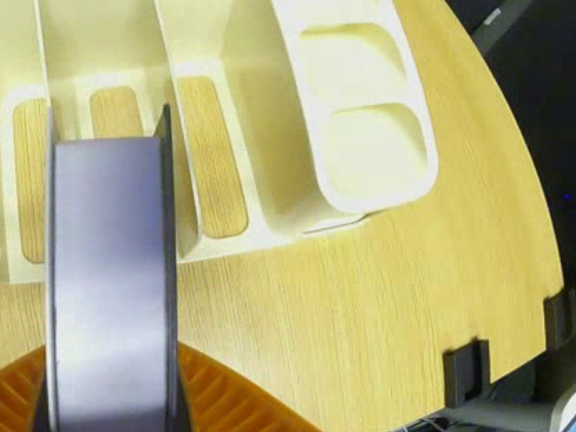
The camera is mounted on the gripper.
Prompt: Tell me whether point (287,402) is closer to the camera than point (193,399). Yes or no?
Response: No

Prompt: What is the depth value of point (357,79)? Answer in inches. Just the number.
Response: 11.5

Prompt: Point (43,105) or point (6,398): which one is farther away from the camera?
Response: point (43,105)

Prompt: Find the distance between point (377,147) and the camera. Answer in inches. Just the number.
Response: 11.7

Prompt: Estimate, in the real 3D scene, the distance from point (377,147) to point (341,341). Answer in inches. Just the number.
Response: 8.0

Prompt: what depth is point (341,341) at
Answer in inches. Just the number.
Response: 15.6

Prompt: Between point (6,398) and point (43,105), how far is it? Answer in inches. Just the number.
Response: 14.3

